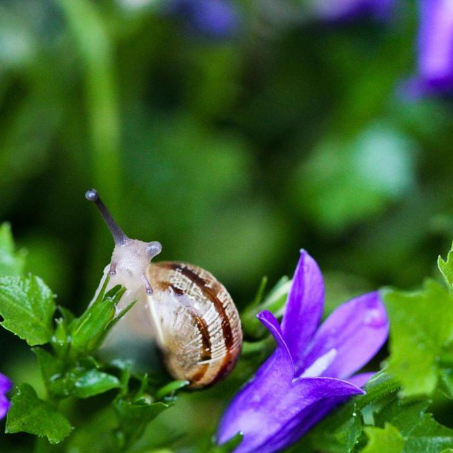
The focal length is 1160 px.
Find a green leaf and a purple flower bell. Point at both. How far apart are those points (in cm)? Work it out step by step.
Green leaf: at (421, 334), depth ≈ 11.8 cm
Purple flower bell: at (304, 367), depth ≈ 13.5 cm
Difference in the image plane ≈ 1.3 cm
Depth difference = 13.5 - 11.8 = 1.7 cm
Total distance = √(difference in the image plane² + depth difference²) = √(1.3² + 1.7²) = 2.1 cm
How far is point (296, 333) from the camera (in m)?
0.133
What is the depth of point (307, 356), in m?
0.136
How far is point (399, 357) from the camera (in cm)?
11.6
